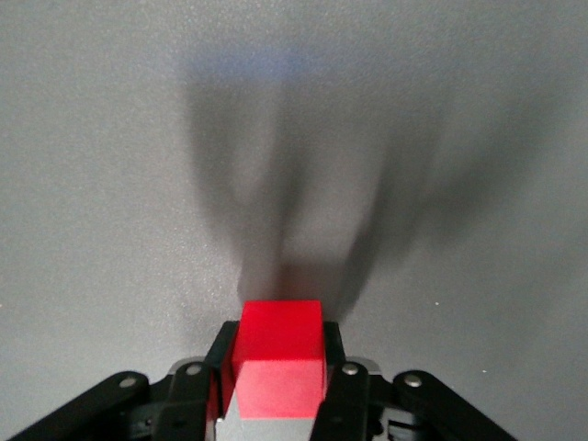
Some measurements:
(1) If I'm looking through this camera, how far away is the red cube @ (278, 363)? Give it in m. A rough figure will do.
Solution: 0.13
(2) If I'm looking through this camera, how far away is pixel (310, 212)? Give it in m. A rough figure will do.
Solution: 0.14
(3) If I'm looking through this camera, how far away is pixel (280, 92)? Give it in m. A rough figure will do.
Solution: 0.12
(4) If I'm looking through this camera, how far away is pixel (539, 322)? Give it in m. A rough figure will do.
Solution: 0.17
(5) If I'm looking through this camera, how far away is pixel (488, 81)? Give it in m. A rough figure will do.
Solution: 0.12
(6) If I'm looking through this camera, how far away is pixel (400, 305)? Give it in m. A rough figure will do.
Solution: 0.16
